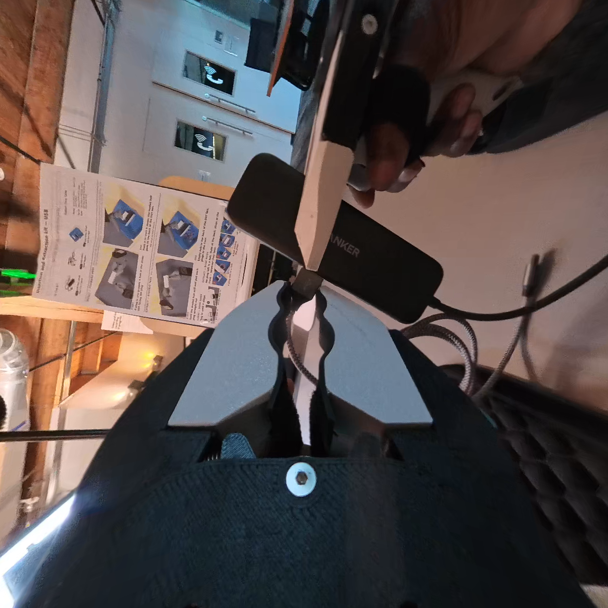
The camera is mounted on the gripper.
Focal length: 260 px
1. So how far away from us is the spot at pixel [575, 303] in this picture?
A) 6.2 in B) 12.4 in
A)
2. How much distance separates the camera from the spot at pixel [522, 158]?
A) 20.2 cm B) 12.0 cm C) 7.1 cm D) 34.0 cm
A)
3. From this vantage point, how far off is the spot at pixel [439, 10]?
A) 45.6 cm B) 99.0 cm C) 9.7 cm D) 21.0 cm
C)
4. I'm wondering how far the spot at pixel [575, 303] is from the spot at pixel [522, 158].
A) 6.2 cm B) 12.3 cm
B)
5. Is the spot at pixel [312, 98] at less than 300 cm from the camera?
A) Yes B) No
B)
